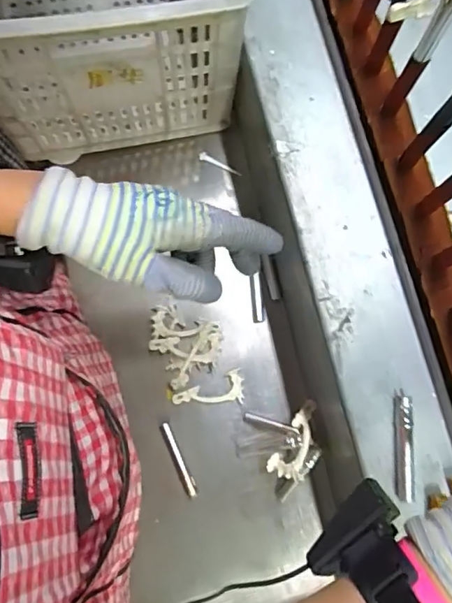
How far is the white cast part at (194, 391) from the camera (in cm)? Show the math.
Edges: (172, 395), (244, 395)
Actual size ~ 9.0 cm
Size in the image = 244 - 172 = 72 px
Focal length ~ 510 px
Distance from the camera = focal length * actual size / size in the image = 510 * 9.0 / 72 = 63.8 cm
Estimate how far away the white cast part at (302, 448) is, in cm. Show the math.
Edges: (310, 400), (286, 479)
Actual size ~ 9.5 cm
Size in the image = sqrt((310 - 286)**2 + (479 - 400)**2) = 83 px
Distance from the camera = focal length * actual size / size in the image = 510 * 9.5 / 83 = 58.4 cm
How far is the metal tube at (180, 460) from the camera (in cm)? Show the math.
Edges: (162, 423), (194, 497)
Actual size ~ 10.0 cm
Size in the image = sqrt((194 - 162)**2 + (497 - 423)**2) = 81 px
Distance from the camera = focal length * actual size / size in the image = 510 * 10.0 / 81 = 63.0 cm
